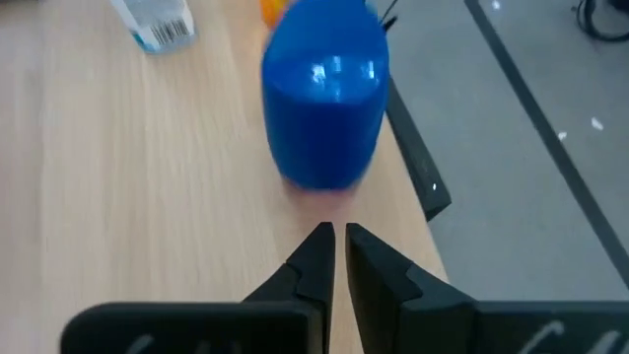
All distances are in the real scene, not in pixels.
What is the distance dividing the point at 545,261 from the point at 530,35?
1012mm

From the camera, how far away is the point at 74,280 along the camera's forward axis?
15.8cm

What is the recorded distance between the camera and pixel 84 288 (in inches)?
6.16

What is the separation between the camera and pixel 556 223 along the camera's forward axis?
115.0 centimetres

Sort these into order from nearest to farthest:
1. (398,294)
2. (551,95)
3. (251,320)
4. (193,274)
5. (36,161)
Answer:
1. (251,320)
2. (398,294)
3. (193,274)
4. (36,161)
5. (551,95)

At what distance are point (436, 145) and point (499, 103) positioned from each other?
355 mm

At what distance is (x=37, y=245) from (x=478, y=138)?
1341 mm

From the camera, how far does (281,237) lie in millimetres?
169

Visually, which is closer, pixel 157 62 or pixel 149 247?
pixel 149 247

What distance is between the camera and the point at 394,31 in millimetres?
1426

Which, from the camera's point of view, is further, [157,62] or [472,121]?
[472,121]

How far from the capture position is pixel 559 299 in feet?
3.469

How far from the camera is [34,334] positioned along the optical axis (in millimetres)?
276

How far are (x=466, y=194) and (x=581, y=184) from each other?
45.2 cm

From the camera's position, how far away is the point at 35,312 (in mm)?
282

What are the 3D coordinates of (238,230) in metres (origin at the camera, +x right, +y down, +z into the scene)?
(-0.040, 0.028, 0.169)

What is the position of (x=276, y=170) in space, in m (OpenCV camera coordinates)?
(-0.021, -0.004, 0.181)

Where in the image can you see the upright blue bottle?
(324, 94)
